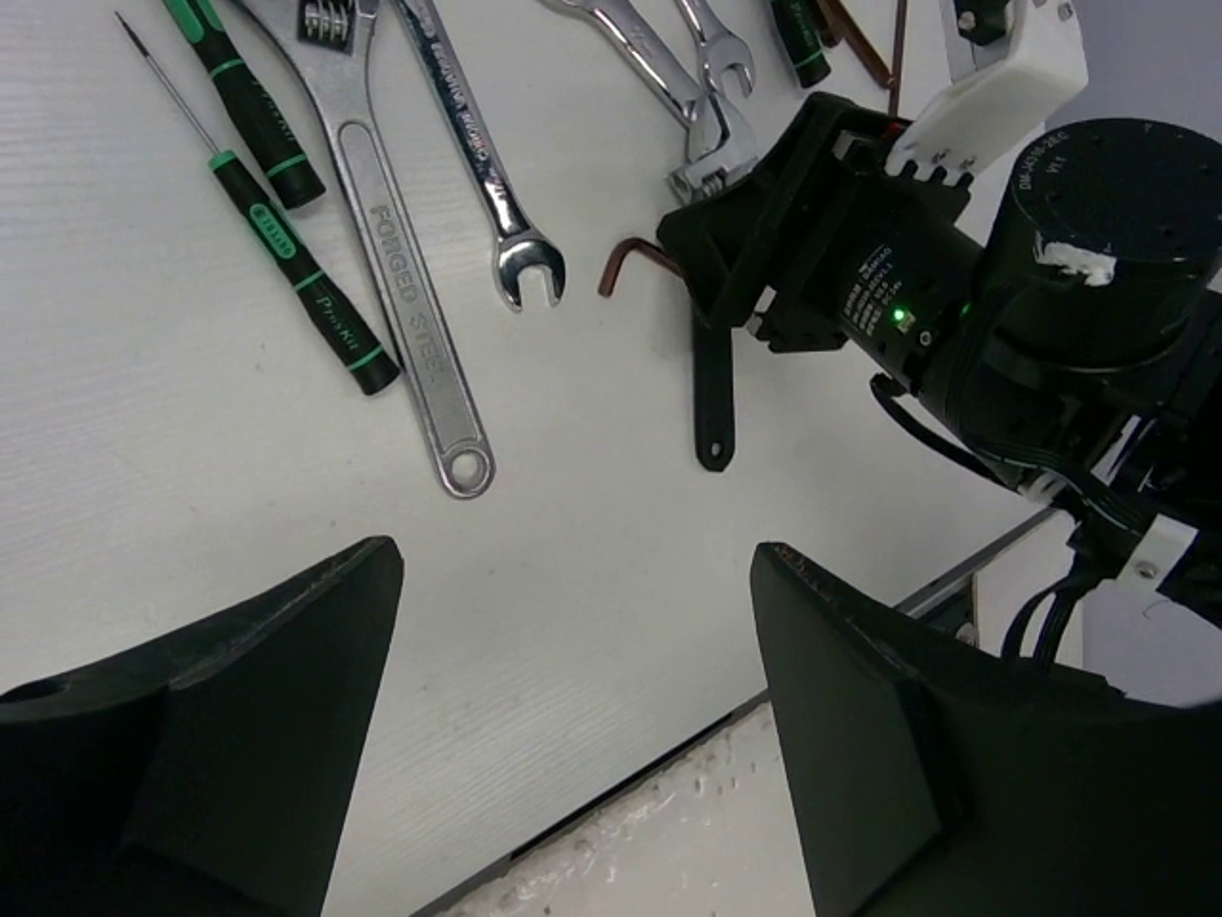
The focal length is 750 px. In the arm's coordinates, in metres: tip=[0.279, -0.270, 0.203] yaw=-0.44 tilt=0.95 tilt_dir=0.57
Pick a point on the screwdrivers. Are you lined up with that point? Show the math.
Screwdrivers: at (306, 279)
Where the gripper would land if lowered straight down: (316, 468)
Gap right in the picture ~ -0.005 m
Gap up in the picture ~ 0.071 m
Picture right, in the arm's axes = (cos(yaw), sin(yaw)) = (cos(-0.44), sin(-0.44)) = (0.905, -0.426)
Picture up, in the arm's axes = (-sin(yaw), cos(yaw)) = (0.426, 0.905)
Move = gap right * picture right + gap up * picture up = -0.005 * (0.905, -0.426) + 0.071 * (0.426, 0.905) = (0.026, 0.066) m
Goal = tip + move = (0.279, -0.270) + (0.026, 0.066) = (0.305, -0.204) m
Length of the move = sqrt(0.026**2 + 0.066**2) = 0.071 m
Lined up (within 0.02 m)? 0.071 >= 0.02, so no
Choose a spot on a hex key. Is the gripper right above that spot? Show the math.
Hex key: at (625, 247)
Where the gripper would land if lowered straight down: (316, 468)
Gap right in the picture ~ 0.145 m
Gap up in the picture ~ 0.098 m
Picture right, in the arm's axes = (cos(yaw), sin(yaw)) = (cos(-0.44), sin(-0.44)) = (0.905, -0.426)
Picture up, in the arm's axes = (-sin(yaw), cos(yaw)) = (0.426, 0.905)
Move = gap right * picture right + gap up * picture up = 0.145 * (0.905, -0.426) + 0.098 * (0.426, 0.905) = (0.173, 0.027) m
Goal = tip + move = (0.279, -0.270) + (0.173, 0.027) = (0.452, -0.243) m
Length of the move = sqrt(0.173**2 + 0.027**2) = 0.175 m
Lined up (within 0.02 m)? 0.175 >= 0.02, so no
